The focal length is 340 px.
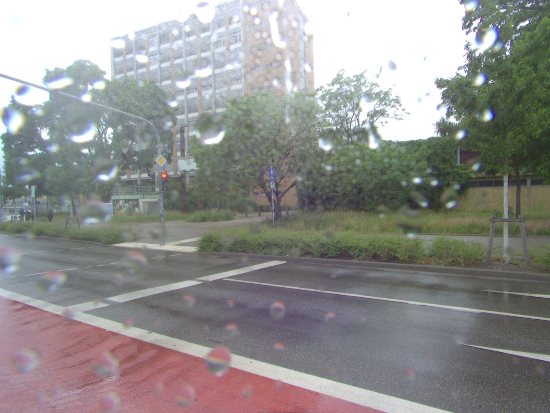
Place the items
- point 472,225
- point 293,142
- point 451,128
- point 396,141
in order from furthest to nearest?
1. point 396,141
2. point 293,142
3. point 472,225
4. point 451,128

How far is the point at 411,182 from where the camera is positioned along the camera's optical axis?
2181cm

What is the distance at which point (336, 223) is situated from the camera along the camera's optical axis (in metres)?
17.8

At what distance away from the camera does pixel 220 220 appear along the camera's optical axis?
2976 cm

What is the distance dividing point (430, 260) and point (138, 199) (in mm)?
33645

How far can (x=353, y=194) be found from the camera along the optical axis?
25894 millimetres

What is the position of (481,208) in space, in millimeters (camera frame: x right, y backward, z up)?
(15346, -24495, -128)

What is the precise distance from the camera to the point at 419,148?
25.4m

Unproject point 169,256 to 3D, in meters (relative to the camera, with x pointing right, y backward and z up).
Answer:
(-3.58, -11.63, -1.66)

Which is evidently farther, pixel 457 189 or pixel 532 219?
pixel 457 189

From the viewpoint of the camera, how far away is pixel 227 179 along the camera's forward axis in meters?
23.4

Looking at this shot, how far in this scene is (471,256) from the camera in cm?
800

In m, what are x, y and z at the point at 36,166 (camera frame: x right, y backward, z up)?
(-28.59, -41.76, 4.57)

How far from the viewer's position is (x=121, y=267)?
375 inches

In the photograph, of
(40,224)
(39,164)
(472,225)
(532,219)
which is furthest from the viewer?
(39,164)

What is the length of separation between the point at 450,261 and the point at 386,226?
7.57m

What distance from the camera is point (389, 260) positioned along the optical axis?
9.12 m

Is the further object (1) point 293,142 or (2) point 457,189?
(2) point 457,189

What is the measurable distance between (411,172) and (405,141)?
21.7 ft

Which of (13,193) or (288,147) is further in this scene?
(13,193)

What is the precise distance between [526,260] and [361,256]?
412 centimetres

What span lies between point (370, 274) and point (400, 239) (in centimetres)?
240

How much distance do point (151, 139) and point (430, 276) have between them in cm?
4418
